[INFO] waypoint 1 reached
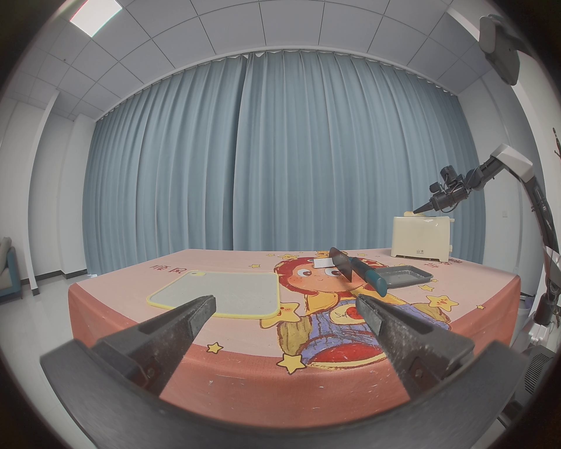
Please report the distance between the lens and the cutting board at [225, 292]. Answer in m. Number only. 0.281
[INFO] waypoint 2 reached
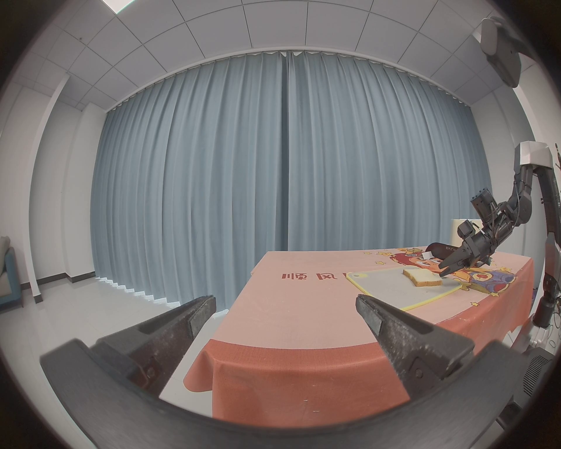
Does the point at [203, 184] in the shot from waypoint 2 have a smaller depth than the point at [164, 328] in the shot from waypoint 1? nope
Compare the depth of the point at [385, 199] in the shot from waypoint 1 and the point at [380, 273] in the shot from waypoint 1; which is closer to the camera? point at [380, 273] in the shot from waypoint 1
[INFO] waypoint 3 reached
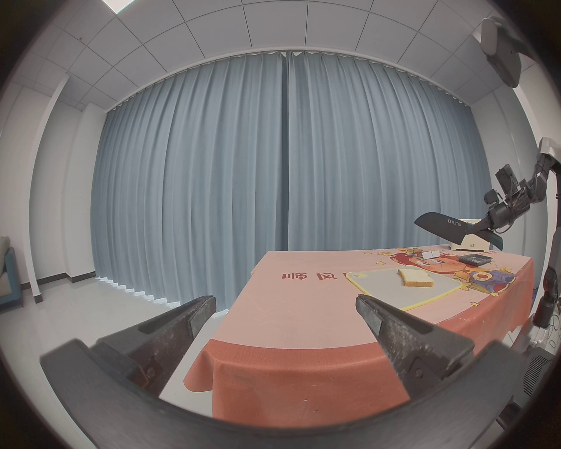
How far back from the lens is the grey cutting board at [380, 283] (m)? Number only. 0.300
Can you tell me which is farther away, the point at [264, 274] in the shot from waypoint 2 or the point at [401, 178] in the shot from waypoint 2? point at [401, 178] in the shot from waypoint 2
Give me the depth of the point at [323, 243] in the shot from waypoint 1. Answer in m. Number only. 1.171
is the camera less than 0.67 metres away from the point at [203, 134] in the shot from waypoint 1 nope
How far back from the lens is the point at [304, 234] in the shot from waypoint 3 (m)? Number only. 1.190
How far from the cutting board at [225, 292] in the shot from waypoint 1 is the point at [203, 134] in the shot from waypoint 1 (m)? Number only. 1.463
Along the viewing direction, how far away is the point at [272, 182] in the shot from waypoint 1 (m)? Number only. 1.215
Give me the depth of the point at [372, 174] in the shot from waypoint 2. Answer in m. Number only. 1.147
